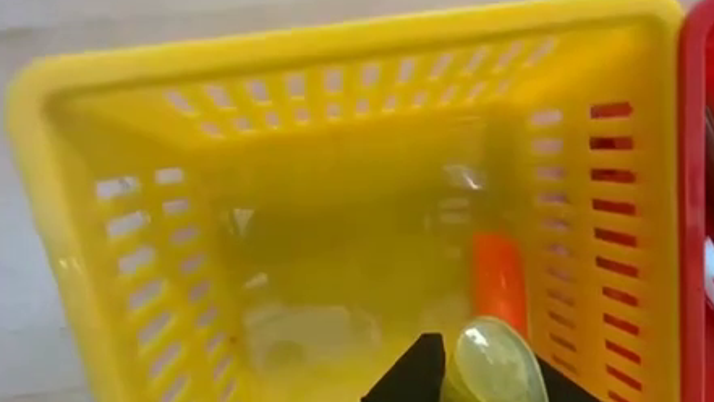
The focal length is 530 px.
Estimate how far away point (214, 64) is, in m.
0.079
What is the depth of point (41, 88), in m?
0.073
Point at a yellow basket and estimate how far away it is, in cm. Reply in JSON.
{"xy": [271, 172], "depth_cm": 13.5}
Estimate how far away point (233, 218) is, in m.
0.136
